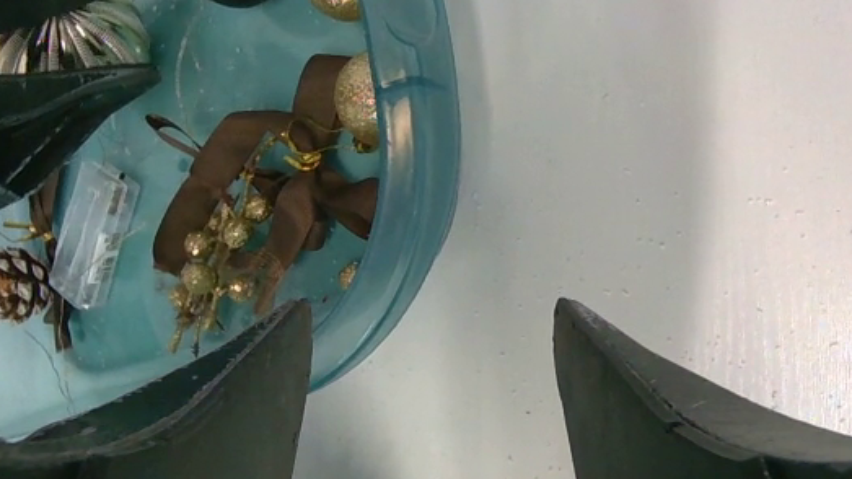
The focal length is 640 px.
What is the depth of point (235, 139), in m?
0.290
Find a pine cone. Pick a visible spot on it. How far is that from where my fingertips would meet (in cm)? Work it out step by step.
Where the fingertips would meet: at (420, 310), depth ≈ 14.9 cm
Pine cone: at (13, 279), depth ≈ 36.7 cm
Forward = object depth - fingertip depth = 36.7 - 14.9 = 21.8 cm
Right of the fingertips ≈ -23.7 cm
Down from the fingertips ≈ 0.7 cm
Distance = √(forward² + right² + down²) = √(21.8² + (-23.7)² + 0.7²) = 32.2 cm
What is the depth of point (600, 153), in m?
0.235
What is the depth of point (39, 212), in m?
0.386
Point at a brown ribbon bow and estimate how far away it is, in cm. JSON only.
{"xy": [310, 196], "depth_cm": 26.8}
